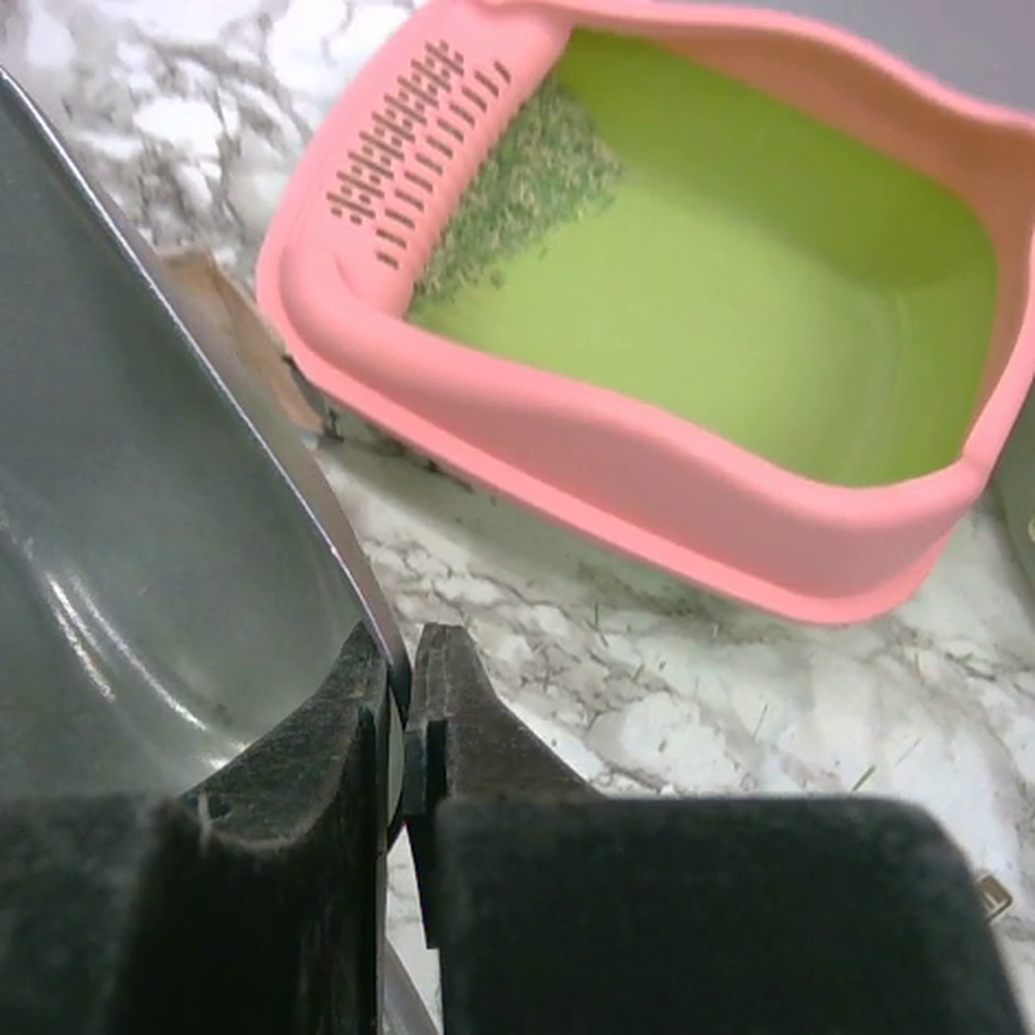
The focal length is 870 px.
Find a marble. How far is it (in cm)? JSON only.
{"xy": [669, 691], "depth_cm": 45.9}
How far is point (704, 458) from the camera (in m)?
0.341
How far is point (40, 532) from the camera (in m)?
0.155
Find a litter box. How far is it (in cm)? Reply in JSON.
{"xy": [746, 361], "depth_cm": 51.3}
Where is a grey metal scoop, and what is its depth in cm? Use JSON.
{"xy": [106, 561], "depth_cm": 15.9}
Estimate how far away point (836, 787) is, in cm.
45.3
